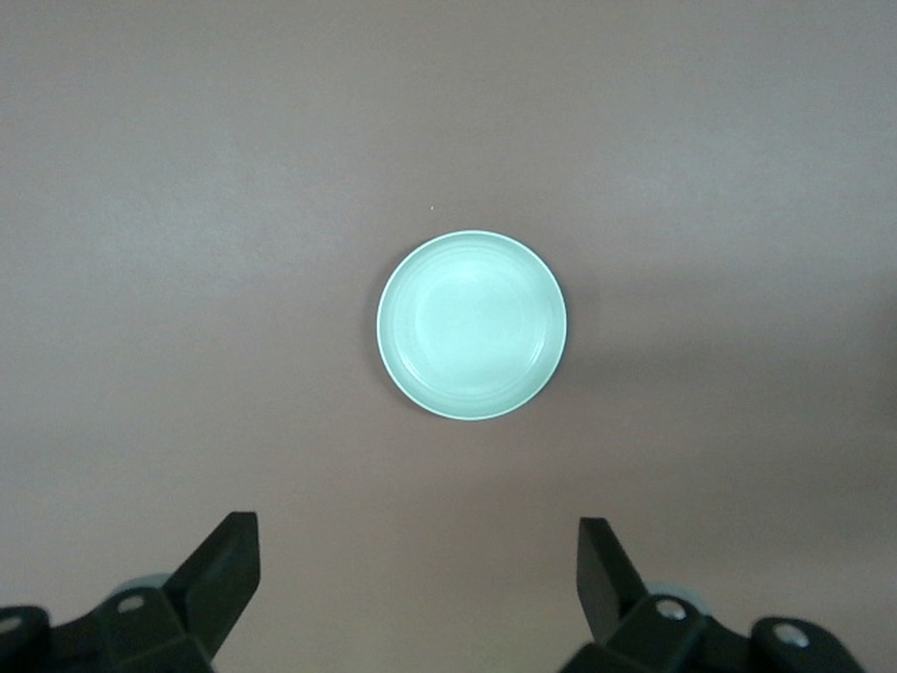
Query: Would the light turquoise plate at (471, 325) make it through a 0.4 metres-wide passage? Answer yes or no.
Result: yes
